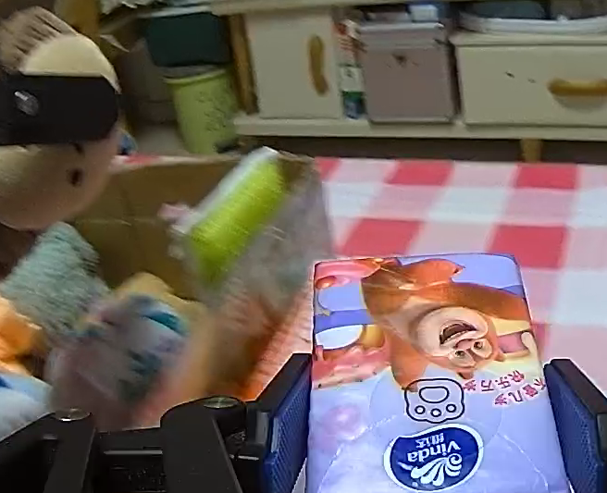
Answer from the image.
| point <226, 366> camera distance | 26.7 centimeters |
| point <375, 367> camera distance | 12.6 centimeters |
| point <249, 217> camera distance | 30.3 centimeters |
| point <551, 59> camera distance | 124.3 centimeters |
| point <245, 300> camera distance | 28.1 centimeters |
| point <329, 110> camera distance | 154.7 centimeters |
